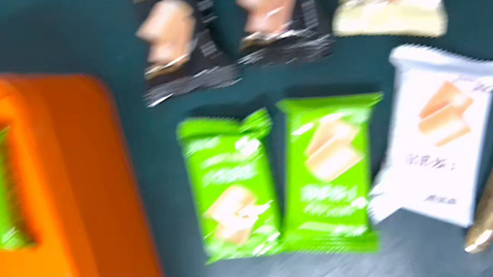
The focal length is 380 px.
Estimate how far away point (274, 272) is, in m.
0.24
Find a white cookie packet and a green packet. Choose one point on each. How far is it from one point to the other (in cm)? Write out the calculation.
White cookie packet: at (445, 85), depth ≈ 19.5 cm
Green packet: at (325, 225), depth ≈ 21.2 cm
Gap in the image plane ≈ 9.3 cm
Depth gap = 21.2 - 19.5 = 1.7 cm
Total distance = sqrt(gap in the image plane^2 + depth gap^2) = sqrt(9.3^2 + 1.7^2) = 9.5 cm
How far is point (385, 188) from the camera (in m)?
0.21
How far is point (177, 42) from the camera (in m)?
0.21
